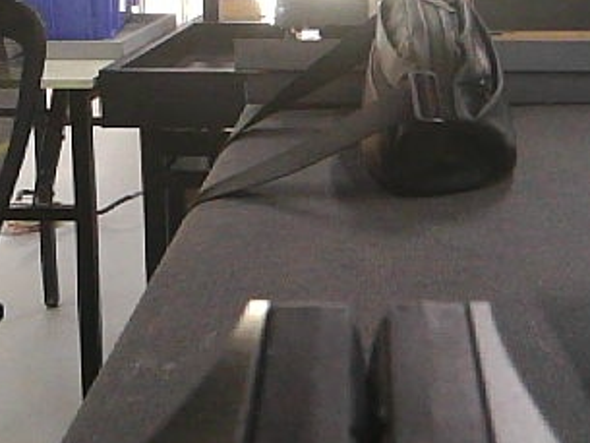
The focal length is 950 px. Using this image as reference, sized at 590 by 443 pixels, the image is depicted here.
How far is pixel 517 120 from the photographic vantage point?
100.7cm

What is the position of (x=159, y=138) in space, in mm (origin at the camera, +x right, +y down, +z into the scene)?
(-228, -139, 1620)

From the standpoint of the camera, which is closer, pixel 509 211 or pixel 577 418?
pixel 577 418

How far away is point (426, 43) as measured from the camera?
0.763 metres

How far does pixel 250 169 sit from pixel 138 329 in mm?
276

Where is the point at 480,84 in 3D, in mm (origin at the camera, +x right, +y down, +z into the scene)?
(151, -111, 767)

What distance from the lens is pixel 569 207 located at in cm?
73.1

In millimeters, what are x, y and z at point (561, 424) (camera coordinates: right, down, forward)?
(122, 92, 450)

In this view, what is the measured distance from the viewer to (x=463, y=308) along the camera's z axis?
0.108 meters

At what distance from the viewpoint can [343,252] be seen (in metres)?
0.668

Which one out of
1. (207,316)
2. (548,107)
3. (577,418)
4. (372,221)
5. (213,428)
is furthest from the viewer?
(548,107)

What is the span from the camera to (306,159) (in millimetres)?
774

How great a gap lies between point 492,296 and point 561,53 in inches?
22.82

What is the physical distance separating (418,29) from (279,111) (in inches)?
10.76

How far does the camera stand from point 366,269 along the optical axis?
2.082ft

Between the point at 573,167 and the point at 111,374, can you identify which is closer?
the point at 111,374

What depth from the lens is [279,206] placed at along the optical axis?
0.772 metres

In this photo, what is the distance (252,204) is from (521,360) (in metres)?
0.326

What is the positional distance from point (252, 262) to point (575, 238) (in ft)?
0.740

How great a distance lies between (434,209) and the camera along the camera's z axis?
2.428 feet

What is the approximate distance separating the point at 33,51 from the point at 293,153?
0.459 meters

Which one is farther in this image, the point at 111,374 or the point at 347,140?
the point at 347,140

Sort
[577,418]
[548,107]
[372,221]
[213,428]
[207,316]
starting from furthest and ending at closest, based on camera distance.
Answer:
1. [548,107]
2. [372,221]
3. [207,316]
4. [577,418]
5. [213,428]
